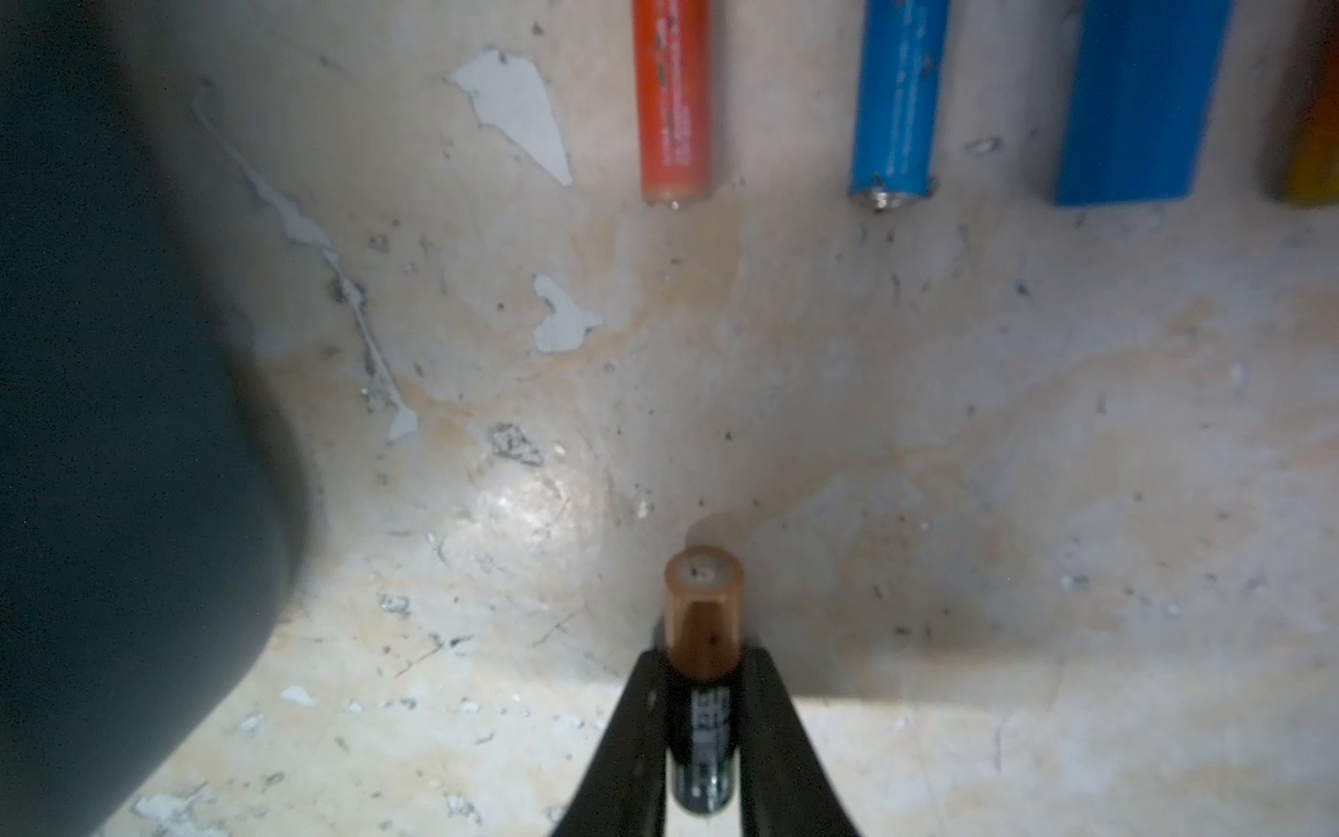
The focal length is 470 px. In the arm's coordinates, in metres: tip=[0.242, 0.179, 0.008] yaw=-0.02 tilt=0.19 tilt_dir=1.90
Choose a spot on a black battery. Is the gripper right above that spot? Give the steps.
Black battery: at (704, 632)
Going straight down, the gripper lands at: (685, 679)
Error right in the picture ≈ 0.004 m
Error up in the picture ≈ 0.020 m
Picture right, in the arm's axes = (cos(yaw), sin(yaw)) = (cos(-0.02), sin(-0.02)) = (1.000, -0.020)
Picture up, in the arm's axes = (-sin(yaw), cos(yaw)) = (0.020, 1.000)
Move = error right × picture right + error up × picture up = 0.004 × (1.000, -0.020) + 0.020 × (0.020, 1.000) = (0.004, 0.020) m
New position = tip + move = (0.242, 0.179) + (0.004, 0.020) = (0.246, 0.199) m
Distance to move = √(0.004² + 0.020²) = 0.02040 m
Lined up (within 0.02 m)? 0.02040 ≥ 0.02, so no
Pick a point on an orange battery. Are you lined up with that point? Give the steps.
Orange battery: at (674, 107)
Going straight down, the gripper lands at: (685, 679)
Error right in the picture ≈ -0.002 m
Error up in the picture ≈ 0.092 m
Picture right, in the arm's axes = (cos(yaw), sin(yaw)) = (cos(-0.02), sin(-0.02)) = (1.000, -0.020)
Picture up, in the arm's axes = (-sin(yaw), cos(yaw)) = (0.020, 1.000)
Move = error right × picture right + error up × picture up = -0.002 × (1.000, -0.020) + 0.092 × (0.020, 1.000) = (0.000, 0.092) m
New position = tip + move = (0.242, 0.179) + (0.000, 0.092) = (0.242, 0.271) m
Distance to move = √(0.000² + 0.092²) = 0.092 m
Lined up (within 0.02 m)? 0.092 ≥ 0.02, so no
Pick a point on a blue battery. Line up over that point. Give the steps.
Blue battery: at (896, 102)
Going straight down, the gripper lands at: (685, 679)
Error right in the picture ≈ 0.025 m
Error up in the picture ≈ 0.093 m
Picture right, in the arm's axes = (cos(yaw), sin(yaw)) = (cos(-0.02), sin(-0.02)) = (1.000, -0.020)
Picture up, in the arm's axes = (-sin(yaw), cos(yaw)) = (0.020, 1.000)
Move = error right × picture right + error up × picture up = 0.025 × (1.000, -0.020) + 0.093 × (0.020, 1.000) = (0.027, 0.092) m
New position = tip + move = (0.242, 0.179) + (0.027, 0.092) = (0.269, 0.271) m
Distance to move = √(0.027² + 0.092²) = 0.096 m
Lined up before the move (within 0.02 m)? 0.096 ≥ 0.02, so no
